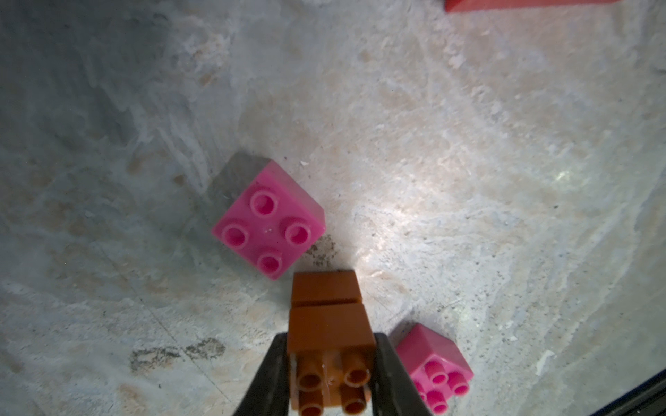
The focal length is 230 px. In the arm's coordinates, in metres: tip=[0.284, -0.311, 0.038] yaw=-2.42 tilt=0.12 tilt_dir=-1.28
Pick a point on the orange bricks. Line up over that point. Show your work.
Orange bricks: at (326, 309)
Where the gripper would land: (329, 343)
Gap right in the image ≈ -0.001 m
Gap up in the image ≈ 0.016 m
Image right, in the arm's axes = (cos(yaw), sin(yaw)) = (cos(-2.42), sin(-2.42)) = (-0.751, -0.661)
Image up, in the arm's axes = (-sin(yaw), cos(yaw)) = (0.661, -0.751)
Move = gap right × image right + gap up × image up = -0.001 × (-0.751, -0.661) + 0.016 × (0.661, -0.751) = (0.011, -0.011) m
New position = tip + move = (0.284, -0.311) + (0.011, -0.011) = (0.295, -0.322) m
Length of the move = √(0.011² + (-0.011)²) = 0.016 m
Lined up before the move (within 0.02 m)? 0.016 < 0.02, so yes
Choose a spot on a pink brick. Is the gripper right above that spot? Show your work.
Pink brick: at (268, 230)
Where the gripper would land: (329, 343)
Gap right in the image ≈ -0.023 m
Gap up in the image ≈ 0.044 m
Image right, in the arm's axes = (cos(yaw), sin(yaw)) = (cos(-2.42), sin(-2.42)) = (-0.751, -0.661)
Image up, in the arm's axes = (-sin(yaw), cos(yaw)) = (0.661, -0.751)
Move = gap right × image right + gap up × image up = -0.023 × (-0.751, -0.661) + 0.044 × (0.661, -0.751) = (0.046, -0.018) m
New position = tip + move = (0.284, -0.311) + (0.046, -0.018) = (0.330, -0.329) m
Length of the move = √(0.046² + (-0.018)²) = 0.049 m
Lined up (within 0.02 m)? 0.049 ≥ 0.02, so no
